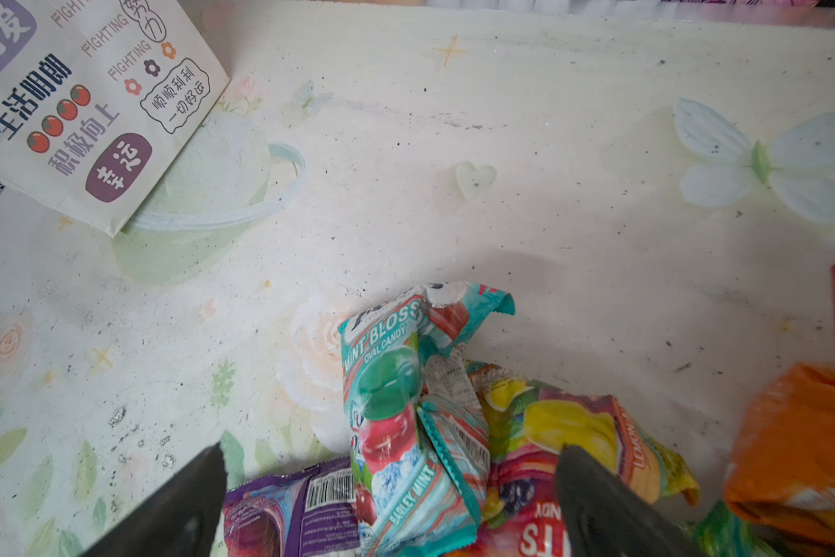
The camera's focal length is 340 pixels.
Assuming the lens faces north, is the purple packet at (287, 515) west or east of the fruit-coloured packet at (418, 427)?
west
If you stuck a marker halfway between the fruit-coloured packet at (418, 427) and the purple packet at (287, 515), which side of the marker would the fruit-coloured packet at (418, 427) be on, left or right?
right
